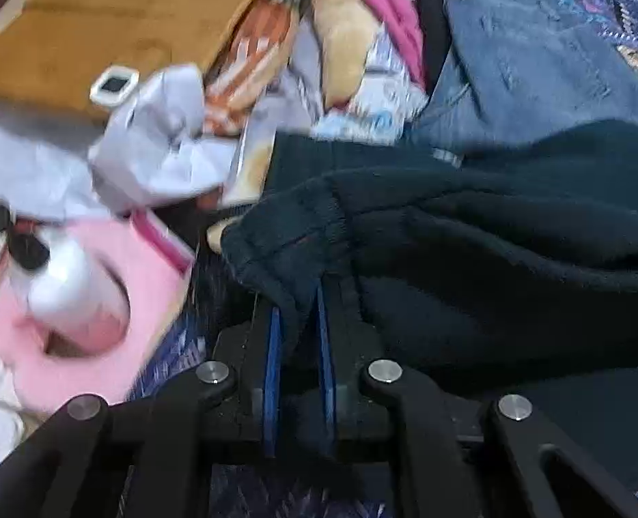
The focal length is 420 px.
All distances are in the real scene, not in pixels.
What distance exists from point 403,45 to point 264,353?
38.6 cm

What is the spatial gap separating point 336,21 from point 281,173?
0.879ft

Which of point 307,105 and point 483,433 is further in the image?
point 307,105

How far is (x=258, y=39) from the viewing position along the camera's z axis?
1.463ft

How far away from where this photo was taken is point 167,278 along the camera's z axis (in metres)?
0.33

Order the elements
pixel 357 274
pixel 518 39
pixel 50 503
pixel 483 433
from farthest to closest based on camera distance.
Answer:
1. pixel 518 39
2. pixel 357 274
3. pixel 483 433
4. pixel 50 503

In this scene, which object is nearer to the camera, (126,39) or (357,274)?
(357,274)

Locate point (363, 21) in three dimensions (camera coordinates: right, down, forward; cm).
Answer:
(5.0, -24.6, 38.7)

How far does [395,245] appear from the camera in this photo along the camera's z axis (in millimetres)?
130

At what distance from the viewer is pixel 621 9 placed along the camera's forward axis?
471mm

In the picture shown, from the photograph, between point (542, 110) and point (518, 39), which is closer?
point (542, 110)

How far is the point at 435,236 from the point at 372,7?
0.37 metres

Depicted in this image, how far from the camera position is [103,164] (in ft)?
1.04

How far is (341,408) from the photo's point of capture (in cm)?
7.6

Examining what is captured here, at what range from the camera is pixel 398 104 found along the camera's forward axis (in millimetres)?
330

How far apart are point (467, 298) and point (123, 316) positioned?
0.29 m

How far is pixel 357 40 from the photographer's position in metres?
0.38

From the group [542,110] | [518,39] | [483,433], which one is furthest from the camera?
[518,39]

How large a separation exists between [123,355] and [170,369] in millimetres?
139

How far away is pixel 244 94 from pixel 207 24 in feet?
0.31

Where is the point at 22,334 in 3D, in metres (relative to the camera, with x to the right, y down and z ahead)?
(-0.255, 0.078, 0.299)

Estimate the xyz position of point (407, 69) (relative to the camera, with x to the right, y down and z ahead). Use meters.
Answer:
(0.088, -0.180, 0.369)

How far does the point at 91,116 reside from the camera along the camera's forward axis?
33.5cm
